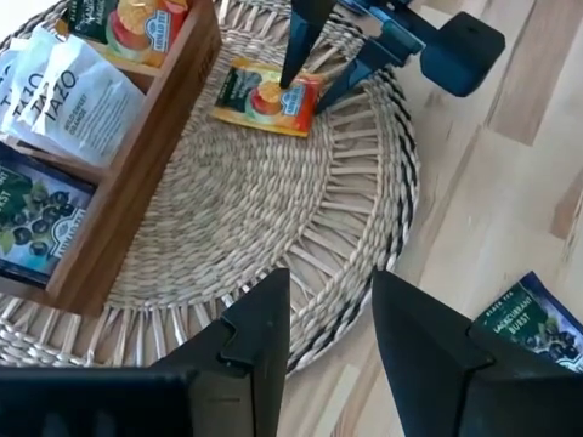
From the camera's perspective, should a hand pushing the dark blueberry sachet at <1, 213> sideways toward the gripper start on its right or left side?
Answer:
Left
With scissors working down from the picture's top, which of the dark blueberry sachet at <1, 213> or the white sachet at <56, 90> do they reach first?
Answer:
The white sachet
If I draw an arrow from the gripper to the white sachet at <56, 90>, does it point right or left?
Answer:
Left
